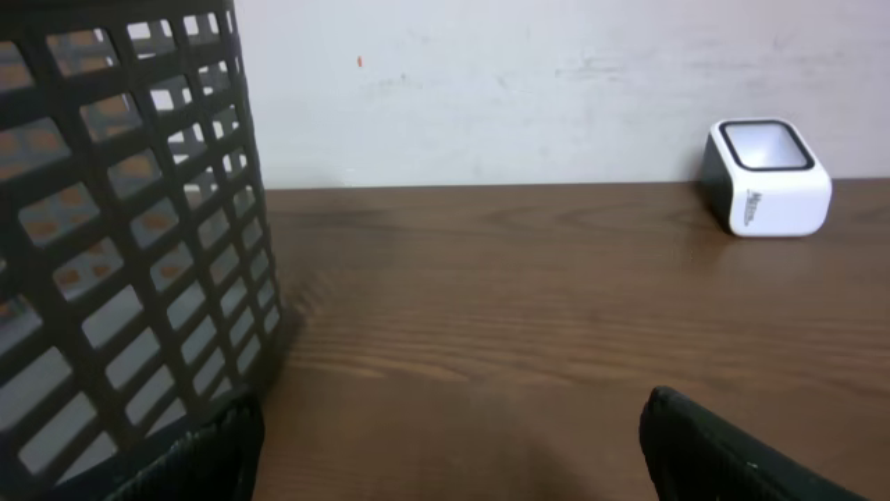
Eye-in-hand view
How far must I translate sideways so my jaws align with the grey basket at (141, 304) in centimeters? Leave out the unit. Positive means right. -13
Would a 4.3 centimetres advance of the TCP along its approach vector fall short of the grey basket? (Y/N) Y
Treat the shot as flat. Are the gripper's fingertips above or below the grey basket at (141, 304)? below
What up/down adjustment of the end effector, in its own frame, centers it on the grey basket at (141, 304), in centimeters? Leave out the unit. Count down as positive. 3
